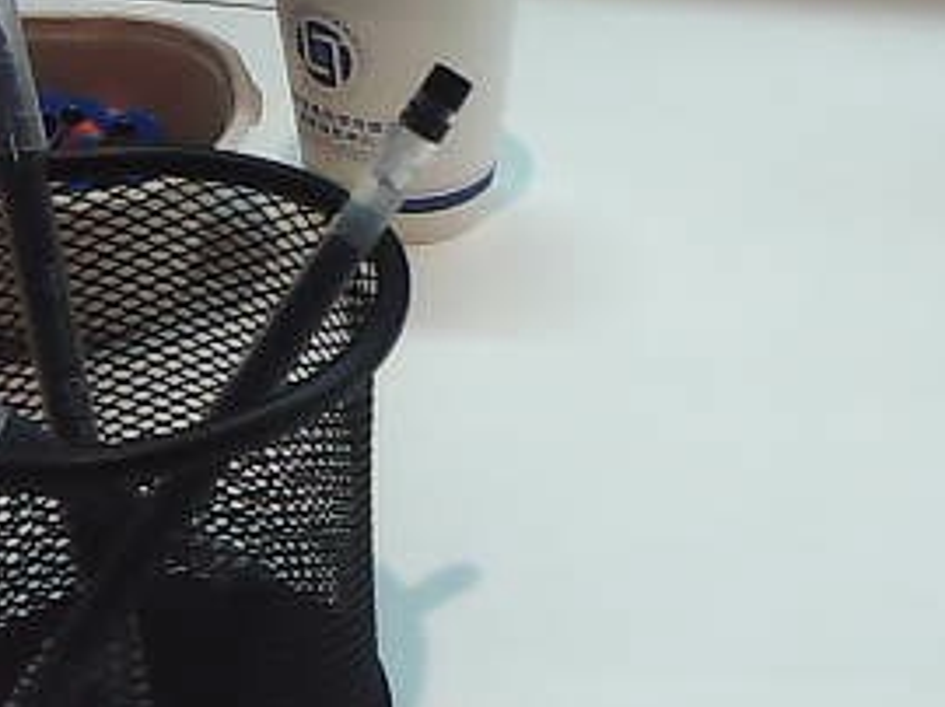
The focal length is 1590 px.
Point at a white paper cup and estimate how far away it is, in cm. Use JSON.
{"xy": [362, 12], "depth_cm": 40.2}
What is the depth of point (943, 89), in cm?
57.4
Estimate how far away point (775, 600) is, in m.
0.33
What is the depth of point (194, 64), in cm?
43.6
